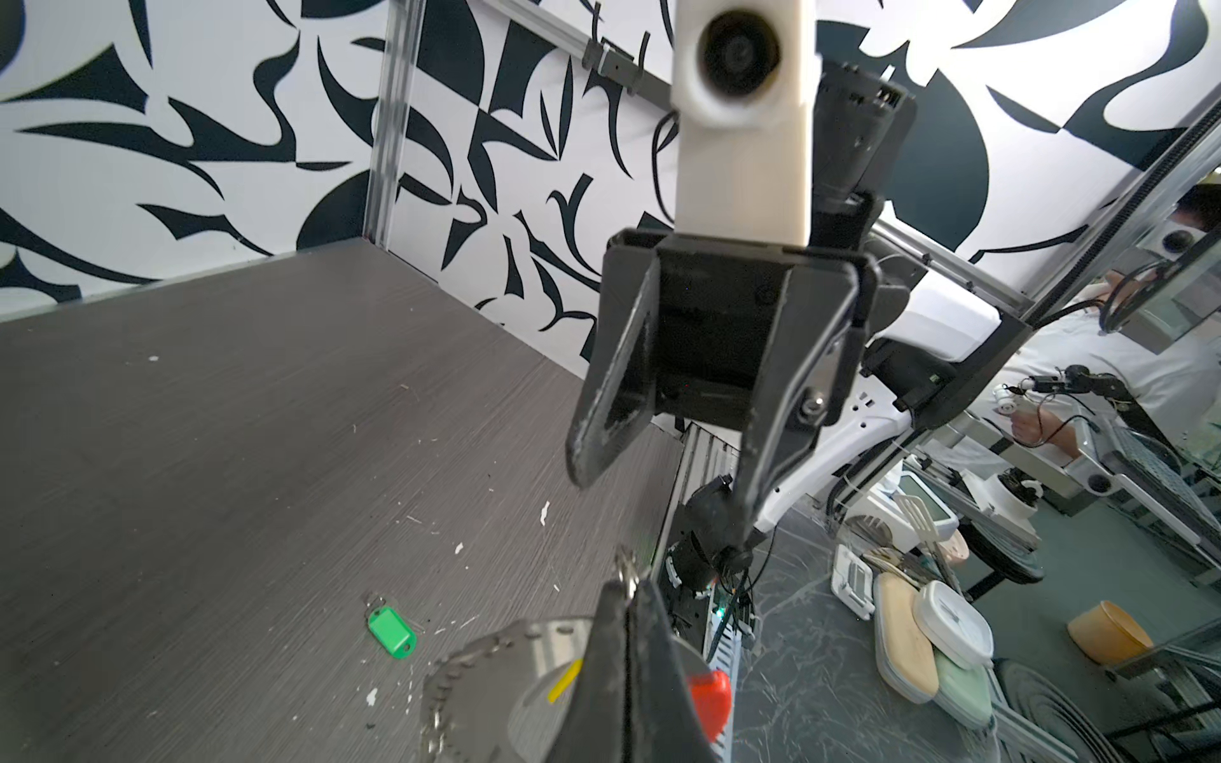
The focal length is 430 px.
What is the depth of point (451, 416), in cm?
59.1
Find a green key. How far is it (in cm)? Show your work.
Position in the image: (388, 626)
Edge pixels: (373, 610), (410, 653)
Span in the image = √((410 − 373)² + (653 − 610)²) = 57 px
Actual span ≈ 4.9 cm
Distance = focal length × actual span / span in the image = 430 × 4.9 / 57 = 37.0 cm
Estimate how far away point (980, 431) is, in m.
0.65
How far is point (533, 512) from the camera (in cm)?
53.6
